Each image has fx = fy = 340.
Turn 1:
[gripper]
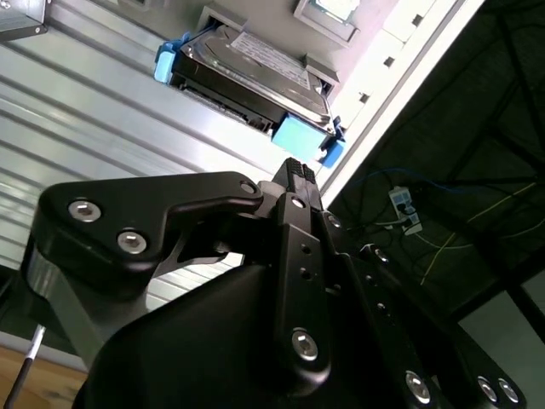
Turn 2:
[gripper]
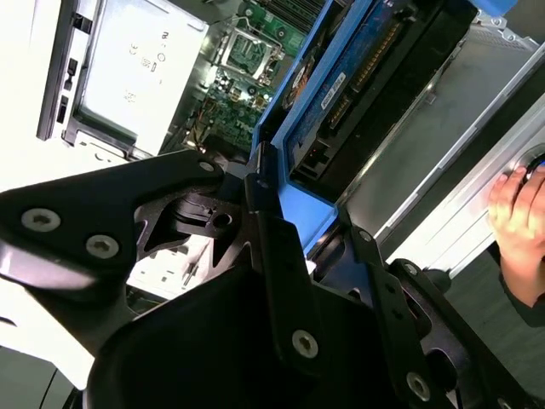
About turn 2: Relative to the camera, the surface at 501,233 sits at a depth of 51.3 centimeters.
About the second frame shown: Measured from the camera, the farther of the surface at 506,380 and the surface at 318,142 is the surface at 318,142.
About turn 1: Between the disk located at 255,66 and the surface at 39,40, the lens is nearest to the disk located at 255,66.
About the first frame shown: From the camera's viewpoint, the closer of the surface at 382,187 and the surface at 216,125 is the surface at 216,125.
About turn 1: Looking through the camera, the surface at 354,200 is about 138.6 centimeters away.
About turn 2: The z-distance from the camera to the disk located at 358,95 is 12.6 centimeters.
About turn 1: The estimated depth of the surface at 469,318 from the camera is 165.5 centimeters.
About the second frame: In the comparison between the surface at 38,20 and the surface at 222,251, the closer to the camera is the surface at 222,251.
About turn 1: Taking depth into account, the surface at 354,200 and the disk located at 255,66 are 122.9 centimeters apart.
